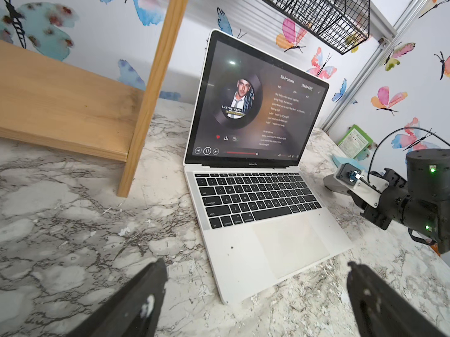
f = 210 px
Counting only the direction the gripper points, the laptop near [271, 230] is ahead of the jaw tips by twenty centimetres.
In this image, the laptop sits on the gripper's right.
